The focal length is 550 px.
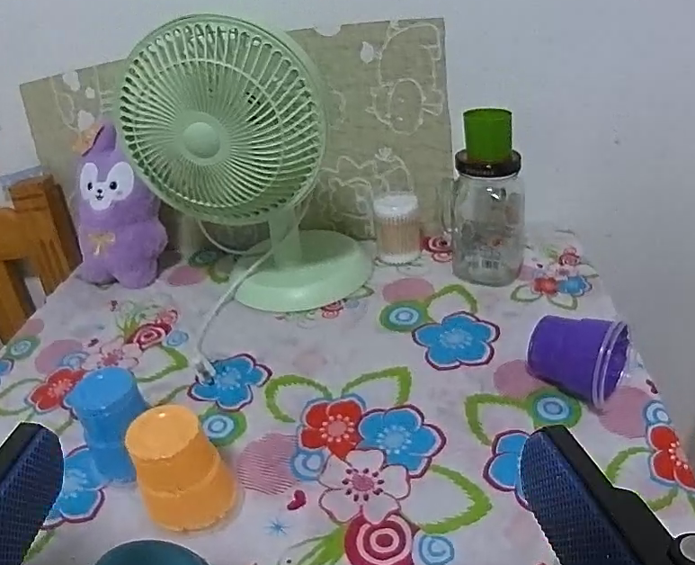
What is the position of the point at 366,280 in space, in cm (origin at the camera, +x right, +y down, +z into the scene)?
(2.2, -0.3, 65.2)

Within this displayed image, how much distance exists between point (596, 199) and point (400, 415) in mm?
446

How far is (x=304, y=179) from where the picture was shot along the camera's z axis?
52.3 centimetres

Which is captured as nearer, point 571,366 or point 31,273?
point 571,366

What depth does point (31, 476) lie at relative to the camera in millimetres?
87

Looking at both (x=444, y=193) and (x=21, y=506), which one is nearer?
(x=21, y=506)

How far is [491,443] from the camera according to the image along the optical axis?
1.354 ft

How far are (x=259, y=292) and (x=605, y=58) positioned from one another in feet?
1.710

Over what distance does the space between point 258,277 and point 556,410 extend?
36.9cm

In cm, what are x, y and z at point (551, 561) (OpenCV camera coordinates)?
(13.7, 18.1, 31.2)

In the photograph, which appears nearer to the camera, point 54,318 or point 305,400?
point 305,400

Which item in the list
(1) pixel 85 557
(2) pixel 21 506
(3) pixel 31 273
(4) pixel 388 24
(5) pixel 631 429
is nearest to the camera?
(2) pixel 21 506

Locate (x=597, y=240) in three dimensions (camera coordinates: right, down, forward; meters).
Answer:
(0.356, -0.057, 0.729)

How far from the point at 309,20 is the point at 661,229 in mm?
564

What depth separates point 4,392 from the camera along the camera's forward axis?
51.4 centimetres

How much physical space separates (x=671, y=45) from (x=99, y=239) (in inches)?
31.36

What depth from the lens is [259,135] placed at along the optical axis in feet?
1.561

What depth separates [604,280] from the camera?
2.485 feet

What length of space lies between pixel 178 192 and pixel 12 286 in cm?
49.6

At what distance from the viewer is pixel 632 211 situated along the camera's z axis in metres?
0.703

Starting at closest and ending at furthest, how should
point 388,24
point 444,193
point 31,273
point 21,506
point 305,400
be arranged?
point 21,506
point 305,400
point 388,24
point 444,193
point 31,273

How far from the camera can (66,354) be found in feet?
1.886

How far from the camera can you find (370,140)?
0.692 meters
